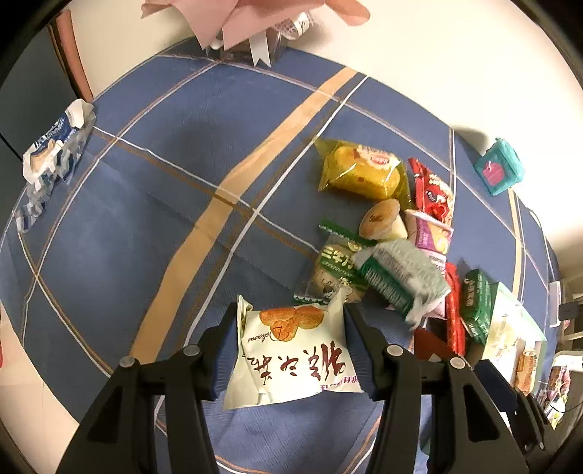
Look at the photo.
In this photo, does the spot at pixel (141, 368) lie less than 0.033 meters from the point the shot was taken from?
Options: No | Yes
=> No
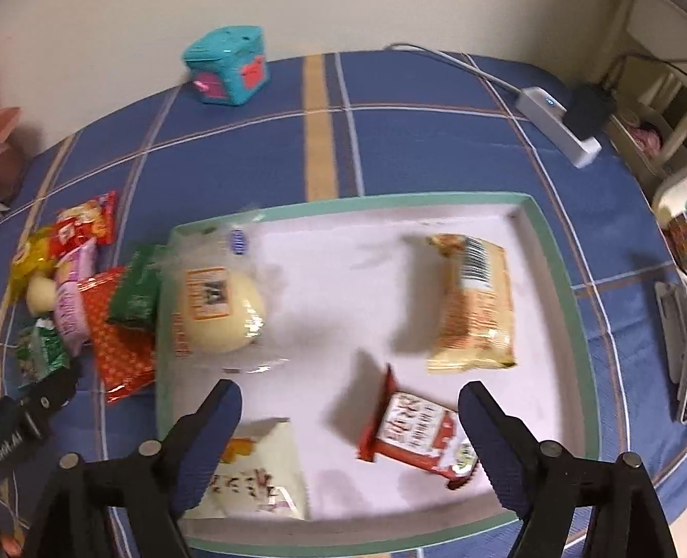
In this photo, does the tray at pixel (566, 294) lie less than 0.3 meters from the point the shot was taken from?
Options: No | Yes
=> Yes
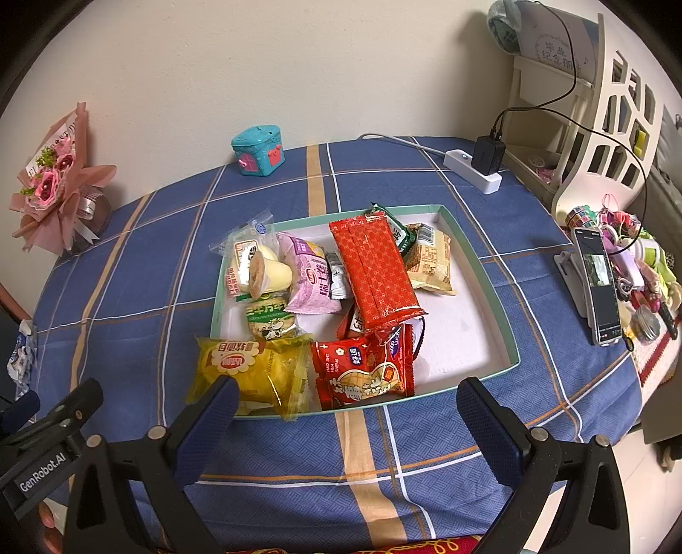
In this photo, does the long red packet at pixel (373, 266) lie less than 0.13 meters from the point the shot was taken from?
Options: Yes | No
=> No
